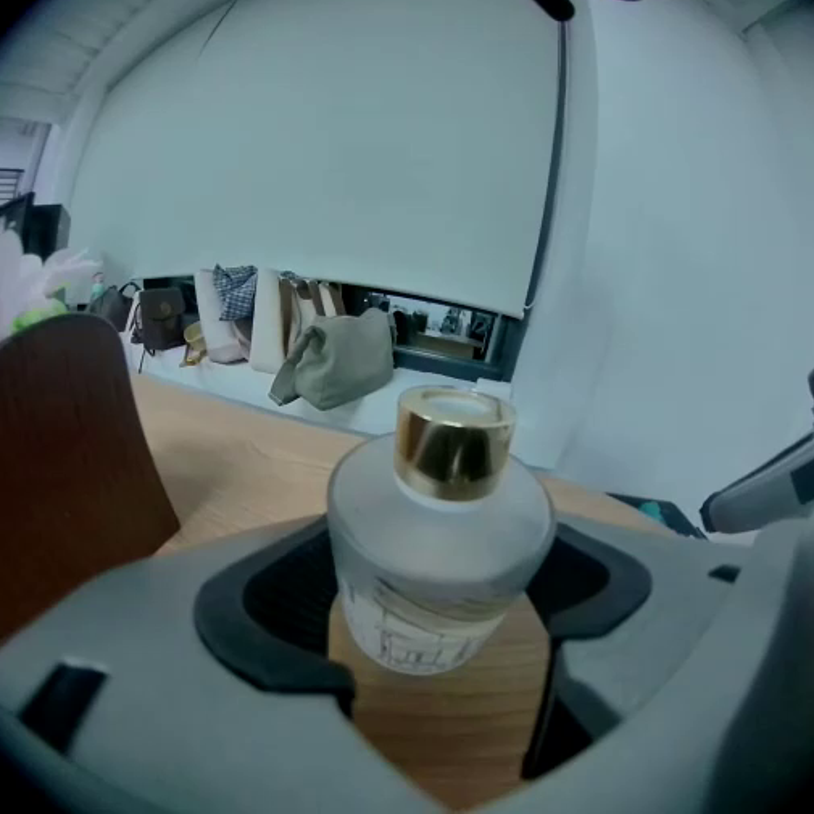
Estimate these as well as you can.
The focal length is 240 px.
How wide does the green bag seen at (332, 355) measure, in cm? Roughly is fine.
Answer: 17 centimetres
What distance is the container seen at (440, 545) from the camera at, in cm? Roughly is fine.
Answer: 7 centimetres
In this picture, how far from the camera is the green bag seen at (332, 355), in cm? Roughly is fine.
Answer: 41 centimetres
